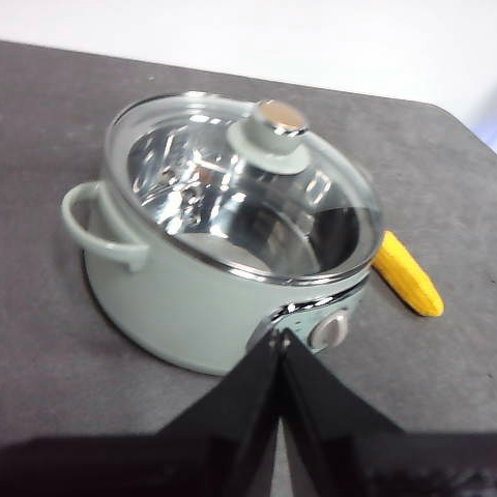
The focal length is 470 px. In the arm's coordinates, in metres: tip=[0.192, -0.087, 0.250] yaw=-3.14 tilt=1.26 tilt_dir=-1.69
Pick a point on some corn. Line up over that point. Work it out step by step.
Corn: at (409, 274)
Going straight down, the gripper lands: below the image
Error right in the image ≈ 0.235 m
Error up in the image ≈ 0.320 m
Image right, in the arm's axes = (cos(yaw), sin(yaw)) = (cos(-3.14), sin(-3.14)) = (-1.000, -0.002)
Image up, in the arm's axes = (-sin(yaw), cos(yaw)) = (0.002, -1.000)
Move = error right · image right + error up · image up = 0.235 · (-1.000, -0.002) + 0.320 · (0.002, -1.000) = (-0.234, -0.320) m
Target = tip + move = (0.192, -0.087) + (-0.234, -0.320) = (-0.042, -0.407) m
Length of the move = √((-0.234)² + (-0.320)²) = 0.396 m
Lined up before the move (within 0.02 m)? 0.396 ≥ 0.02, so no
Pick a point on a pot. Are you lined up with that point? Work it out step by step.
Pot: at (199, 300)
Going straight down, the gripper lands: below the image
Error right in the image ≈ -0.009 m
Error up in the image ≈ 0.138 m
Image right, in the arm's axes = (cos(yaw), sin(yaw)) = (cos(-3.14), sin(-3.14)) = (-1.000, -0.002)
Image up, in the arm's axes = (-sin(yaw), cos(yaw)) = (0.002, -1.000)
Move = error right · image right + error up · image up = -0.009 · (-1.000, -0.002) + 0.138 · (0.002, -1.000) = (0.009, -0.138) m
Target = tip + move = (0.192, -0.087) + (0.009, -0.138) = (0.201, -0.225) m
Length of the move = √(0.009² + (-0.138)²) = 0.138 m
Lined up (within 0.02 m)? 0.138 ≥ 0.02, so no
